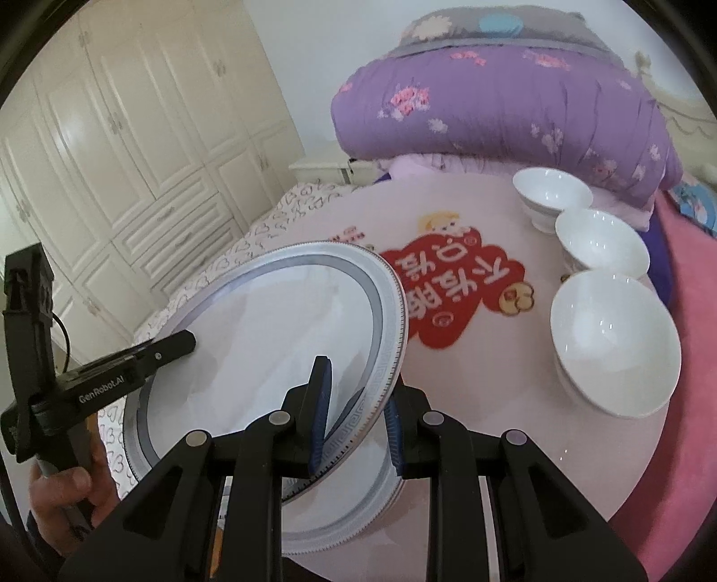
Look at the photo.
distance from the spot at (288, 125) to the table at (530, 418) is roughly 200.5 cm
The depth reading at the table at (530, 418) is 15.8 cm.
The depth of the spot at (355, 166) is 117.0 cm.
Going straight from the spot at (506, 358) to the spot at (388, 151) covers 64.3 cm.
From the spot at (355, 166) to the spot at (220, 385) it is 120.5 cm.
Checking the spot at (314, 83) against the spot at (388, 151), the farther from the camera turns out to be the spot at (314, 83).
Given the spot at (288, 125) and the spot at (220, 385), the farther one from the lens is the spot at (288, 125).
